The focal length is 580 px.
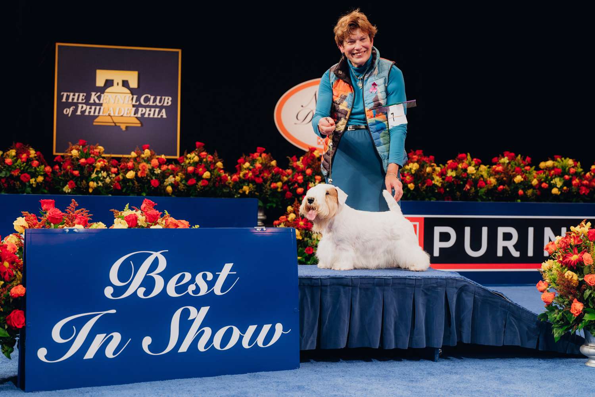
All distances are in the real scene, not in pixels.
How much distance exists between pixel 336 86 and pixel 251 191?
202cm

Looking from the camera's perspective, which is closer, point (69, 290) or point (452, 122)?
point (69, 290)

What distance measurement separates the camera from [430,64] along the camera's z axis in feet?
21.7

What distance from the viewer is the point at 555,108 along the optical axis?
22.3 feet

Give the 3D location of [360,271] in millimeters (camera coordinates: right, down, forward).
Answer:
(309, 355, 2812)

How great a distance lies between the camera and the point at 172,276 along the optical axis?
2303mm

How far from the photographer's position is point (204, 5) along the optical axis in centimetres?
609

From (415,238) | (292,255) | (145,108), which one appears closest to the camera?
(292,255)

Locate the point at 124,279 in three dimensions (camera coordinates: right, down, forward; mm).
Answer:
(-667, 313, 2227)

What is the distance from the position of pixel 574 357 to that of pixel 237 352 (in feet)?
5.61

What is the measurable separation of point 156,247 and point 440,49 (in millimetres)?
5209

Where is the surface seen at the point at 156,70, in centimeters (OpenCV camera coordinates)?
(-153, -139, 626)

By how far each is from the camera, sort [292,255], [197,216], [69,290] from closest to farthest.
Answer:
1. [69,290]
2. [292,255]
3. [197,216]

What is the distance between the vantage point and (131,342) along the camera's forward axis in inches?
87.2

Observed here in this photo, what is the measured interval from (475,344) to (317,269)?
36.2 inches

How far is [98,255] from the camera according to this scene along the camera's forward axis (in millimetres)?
2191

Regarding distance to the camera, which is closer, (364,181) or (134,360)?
(134,360)

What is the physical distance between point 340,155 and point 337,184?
0.53ft

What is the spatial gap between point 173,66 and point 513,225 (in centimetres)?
384

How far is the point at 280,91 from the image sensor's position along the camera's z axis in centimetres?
638

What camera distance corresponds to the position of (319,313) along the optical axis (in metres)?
2.69

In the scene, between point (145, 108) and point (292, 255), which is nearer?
point (292, 255)

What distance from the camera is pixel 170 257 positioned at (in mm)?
2314
